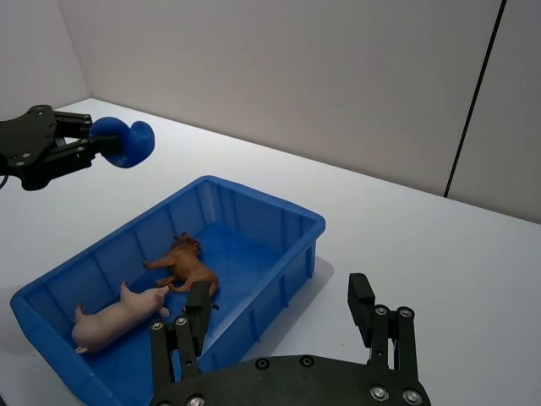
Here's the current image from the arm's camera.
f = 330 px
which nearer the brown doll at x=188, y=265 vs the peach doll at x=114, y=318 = The peach doll.
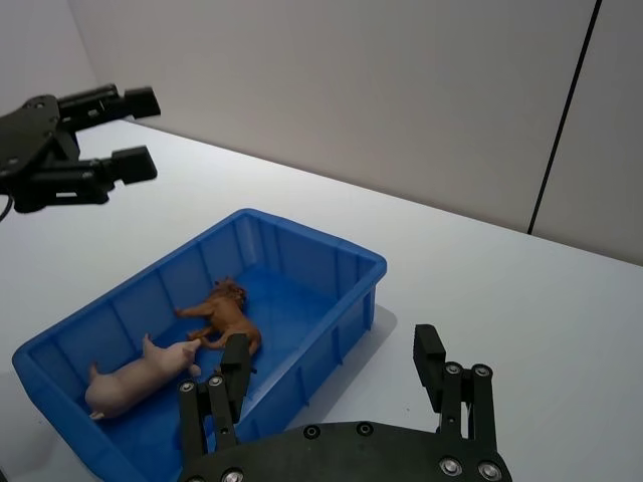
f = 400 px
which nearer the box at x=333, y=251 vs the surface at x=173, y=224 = The box at x=333, y=251.
